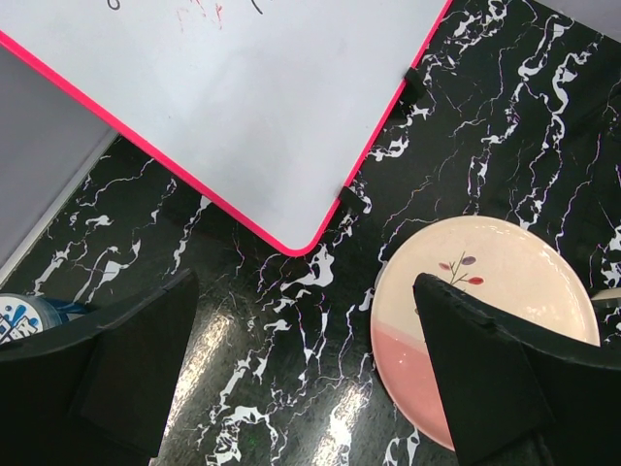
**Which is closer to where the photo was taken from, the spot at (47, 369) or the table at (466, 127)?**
The spot at (47, 369).

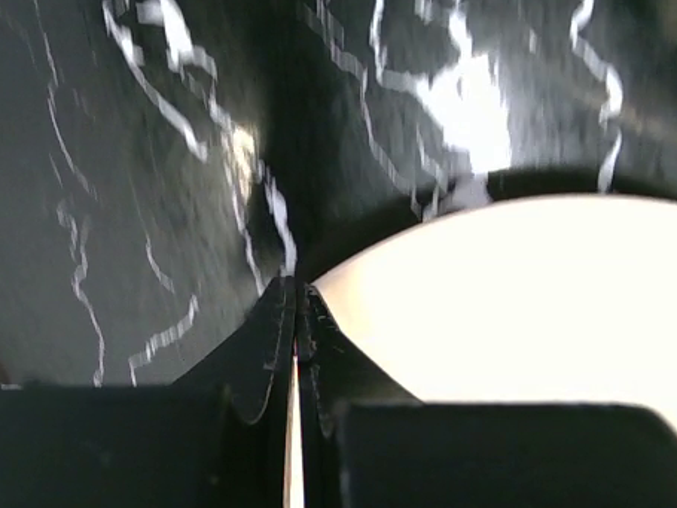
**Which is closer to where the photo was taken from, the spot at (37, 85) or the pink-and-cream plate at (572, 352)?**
The spot at (37, 85).

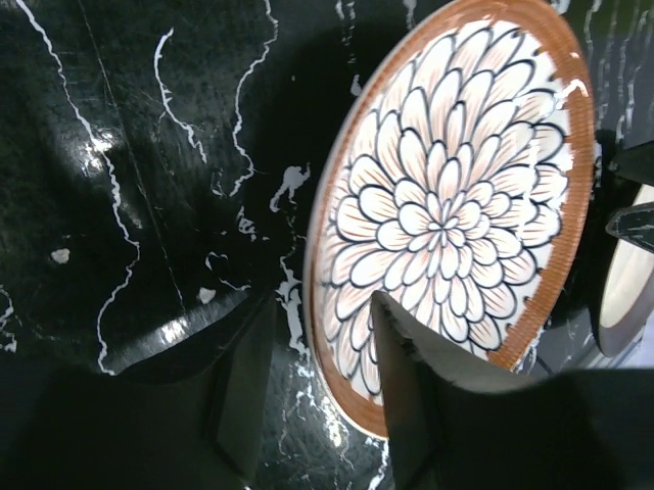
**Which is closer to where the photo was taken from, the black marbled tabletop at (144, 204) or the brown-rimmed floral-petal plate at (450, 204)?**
The black marbled tabletop.

